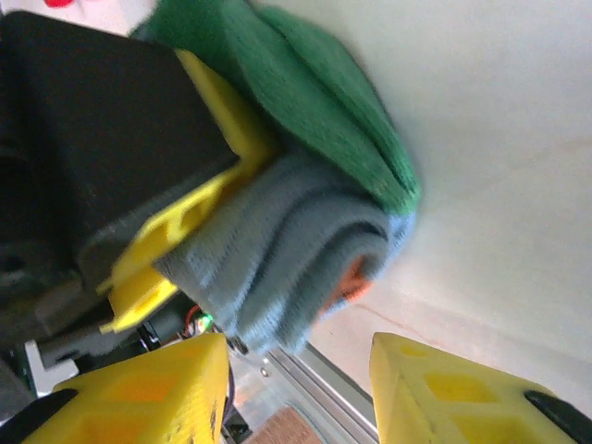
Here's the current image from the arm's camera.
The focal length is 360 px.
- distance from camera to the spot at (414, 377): 6.9 centimetres.
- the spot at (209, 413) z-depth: 7.7 centimetres.
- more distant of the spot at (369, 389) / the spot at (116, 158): The spot at (369, 389).
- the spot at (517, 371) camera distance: 9.5 centimetres.
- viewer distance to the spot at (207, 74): 9.1 centimetres.
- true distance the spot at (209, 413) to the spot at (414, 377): 4.3 centimetres.
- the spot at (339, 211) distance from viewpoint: 8.4 centimetres.
